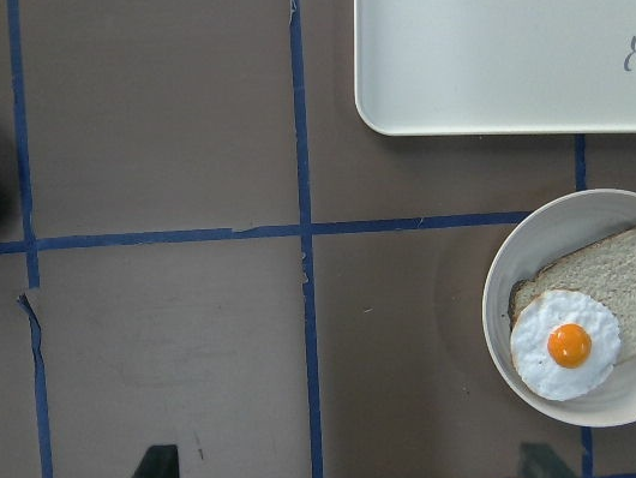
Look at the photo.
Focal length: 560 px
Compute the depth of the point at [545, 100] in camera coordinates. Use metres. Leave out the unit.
0.49
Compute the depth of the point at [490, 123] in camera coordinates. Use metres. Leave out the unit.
0.49
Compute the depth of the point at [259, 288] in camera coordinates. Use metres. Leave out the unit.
0.49
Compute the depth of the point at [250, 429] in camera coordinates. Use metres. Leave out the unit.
0.49
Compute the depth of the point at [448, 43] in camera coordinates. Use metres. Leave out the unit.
0.49
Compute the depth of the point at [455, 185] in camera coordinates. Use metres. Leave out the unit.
0.49
